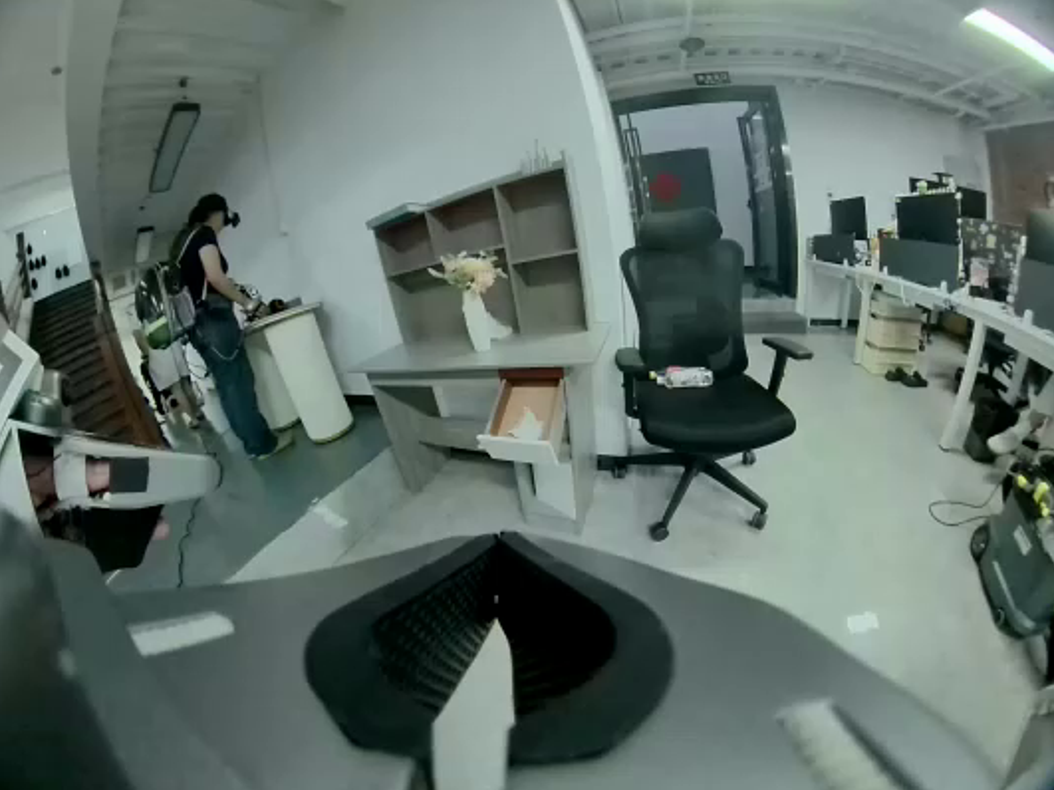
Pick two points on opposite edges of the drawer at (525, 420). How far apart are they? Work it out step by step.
True span ≈ 21.9 cm
Endpoints: (490, 419), (565, 422)
Span in pixels = √((565 − 490)² + (422 − 419)²) = 75 px
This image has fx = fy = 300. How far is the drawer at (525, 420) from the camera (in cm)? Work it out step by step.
Depth = focal length × true span ÷ span in pixels = 300 × 21.9 ÷ 75 = 87.6 cm
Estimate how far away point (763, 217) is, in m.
2.588
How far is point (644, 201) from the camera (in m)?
3.369
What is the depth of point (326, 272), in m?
1.593
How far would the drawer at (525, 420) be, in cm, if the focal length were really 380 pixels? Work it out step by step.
Depth = focal length × true span ÷ span in pixels = 380 × 21.9 ÷ 75 = 111.0 cm
